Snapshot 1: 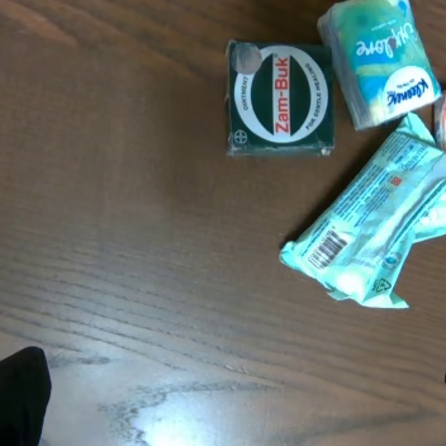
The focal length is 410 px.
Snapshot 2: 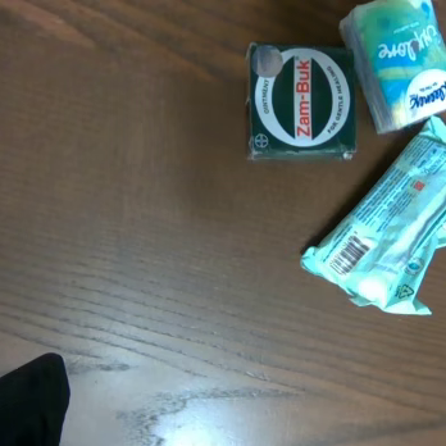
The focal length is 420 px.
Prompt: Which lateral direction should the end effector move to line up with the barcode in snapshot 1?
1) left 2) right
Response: 2

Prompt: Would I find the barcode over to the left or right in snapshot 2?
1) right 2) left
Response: 1

